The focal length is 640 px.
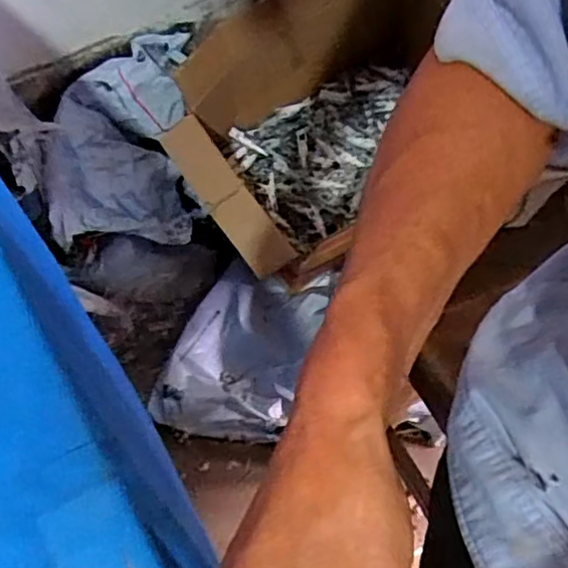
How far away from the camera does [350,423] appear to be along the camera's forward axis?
250 mm

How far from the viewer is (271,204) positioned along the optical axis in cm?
101.4

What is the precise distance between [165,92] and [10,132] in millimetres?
234

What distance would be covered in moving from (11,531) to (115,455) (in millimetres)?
56

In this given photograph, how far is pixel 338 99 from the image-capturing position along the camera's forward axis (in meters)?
1.076

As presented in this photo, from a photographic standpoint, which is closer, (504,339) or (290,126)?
(504,339)

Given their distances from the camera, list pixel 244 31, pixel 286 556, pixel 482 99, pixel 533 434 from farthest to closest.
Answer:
pixel 244 31, pixel 533 434, pixel 482 99, pixel 286 556

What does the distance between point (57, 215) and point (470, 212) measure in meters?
0.716

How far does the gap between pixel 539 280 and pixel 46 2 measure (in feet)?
2.681

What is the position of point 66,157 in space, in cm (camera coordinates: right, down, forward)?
(-30.6, -17.8, 88.1)

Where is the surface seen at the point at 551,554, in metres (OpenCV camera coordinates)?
(0.135, 0.138, 0.329)

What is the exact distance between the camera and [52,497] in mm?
290

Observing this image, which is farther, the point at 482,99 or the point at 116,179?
the point at 116,179

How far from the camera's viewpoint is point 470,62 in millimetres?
299

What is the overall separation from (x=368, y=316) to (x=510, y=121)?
120 mm

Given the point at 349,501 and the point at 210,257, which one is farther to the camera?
the point at 210,257

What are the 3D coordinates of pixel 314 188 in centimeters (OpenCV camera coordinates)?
(4.6, -15.0, 101.0)

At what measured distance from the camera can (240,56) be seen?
90.9 cm

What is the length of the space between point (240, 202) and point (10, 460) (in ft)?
2.051

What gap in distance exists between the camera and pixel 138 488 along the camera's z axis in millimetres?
306

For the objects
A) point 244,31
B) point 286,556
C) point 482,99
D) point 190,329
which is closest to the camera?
point 286,556

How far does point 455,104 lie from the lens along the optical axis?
0.969ft

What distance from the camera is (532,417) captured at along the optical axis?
1.202 ft
